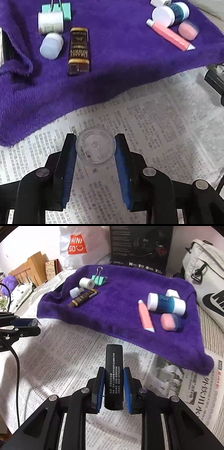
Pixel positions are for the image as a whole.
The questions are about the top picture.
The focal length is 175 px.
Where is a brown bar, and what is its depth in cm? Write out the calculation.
Location: (79, 50)
Endpoints: (69, 51), (89, 51)
Size in the image = 89 - 69 = 20 px
Physical size: about 2.3 cm
Distance = focal length * physical size / size in the image = 175 * 2.3 / 20 = 20.1 cm
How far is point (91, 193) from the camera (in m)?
0.131
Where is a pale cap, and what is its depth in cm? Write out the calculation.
Location: (51, 45)
Endpoints: (46, 58), (57, 33)
Size in the image = sqrt((57 - 46)^2 + (58 - 33)^2) = 27 px
Physical size: about 3.0 cm
Distance = focal length * physical size / size in the image = 175 * 3.0 / 27 = 19.4 cm
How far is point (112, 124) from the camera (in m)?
0.168
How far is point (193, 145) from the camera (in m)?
0.163
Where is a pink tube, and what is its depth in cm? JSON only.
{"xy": [172, 37], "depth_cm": 23.3}
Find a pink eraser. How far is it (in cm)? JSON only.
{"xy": [188, 30], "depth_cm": 24.2}
